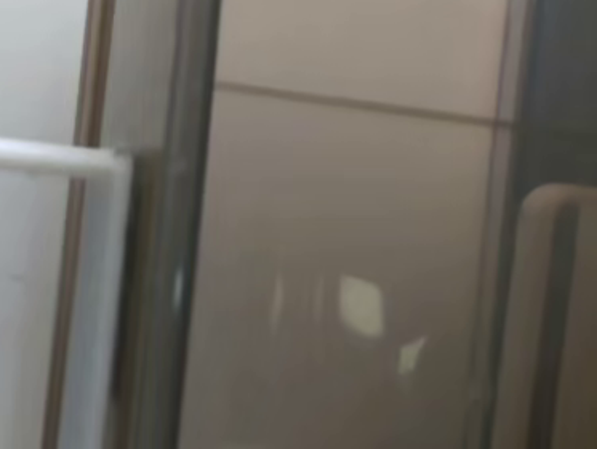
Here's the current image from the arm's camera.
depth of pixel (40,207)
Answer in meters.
0.287 meters

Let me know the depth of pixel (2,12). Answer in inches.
11.0 inches

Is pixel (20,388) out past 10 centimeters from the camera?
Yes

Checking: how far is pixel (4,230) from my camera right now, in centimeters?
28.3 centimeters

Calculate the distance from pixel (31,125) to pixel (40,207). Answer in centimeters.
2.4 centimeters

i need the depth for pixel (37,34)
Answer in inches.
11.1 inches

